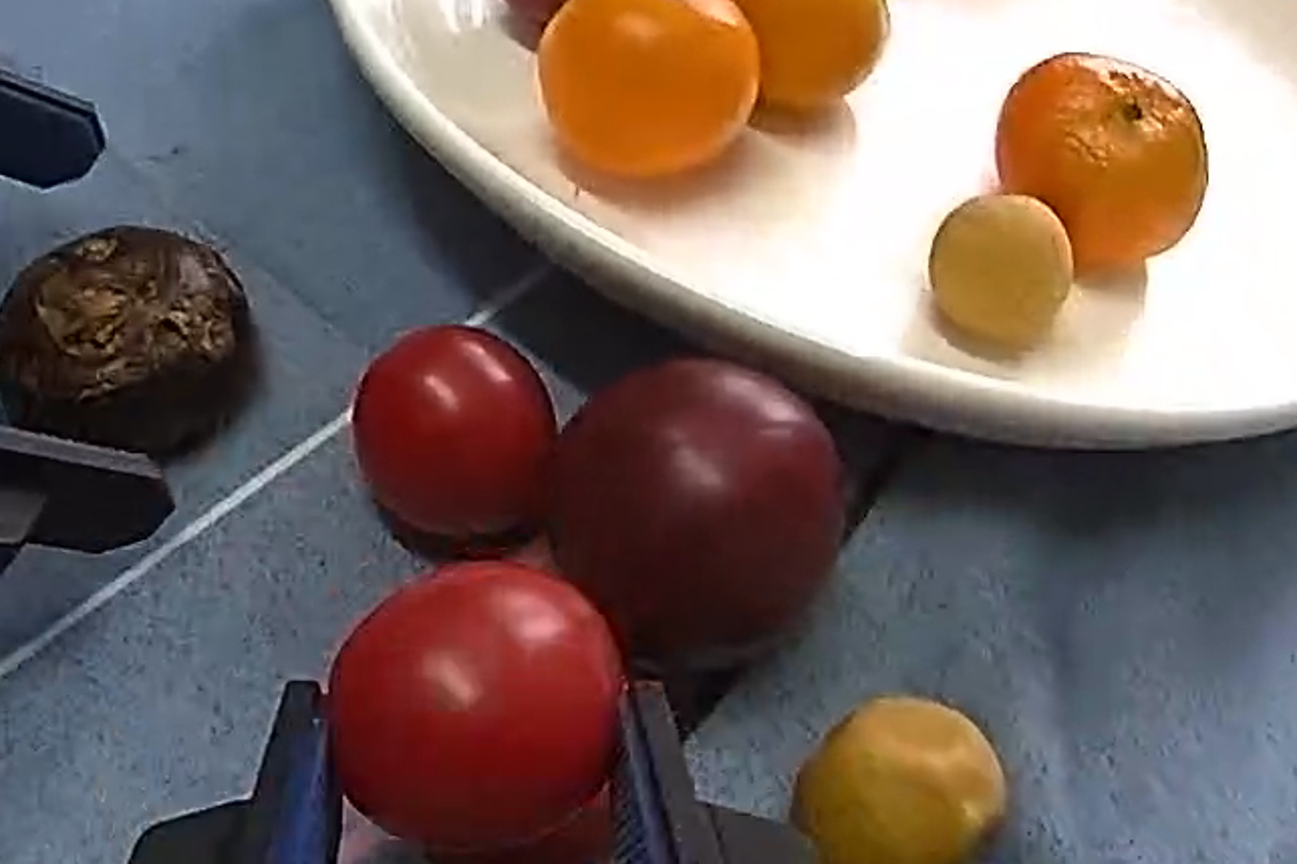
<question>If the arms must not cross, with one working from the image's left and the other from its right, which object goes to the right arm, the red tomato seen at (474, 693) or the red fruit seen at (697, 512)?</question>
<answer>The red fruit.</answer>
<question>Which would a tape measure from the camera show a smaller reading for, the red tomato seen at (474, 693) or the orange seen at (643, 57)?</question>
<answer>The red tomato.</answer>
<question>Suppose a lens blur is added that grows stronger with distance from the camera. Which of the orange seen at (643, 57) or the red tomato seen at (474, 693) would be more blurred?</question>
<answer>The orange.</answer>
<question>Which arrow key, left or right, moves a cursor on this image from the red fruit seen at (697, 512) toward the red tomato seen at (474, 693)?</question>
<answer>Left.</answer>
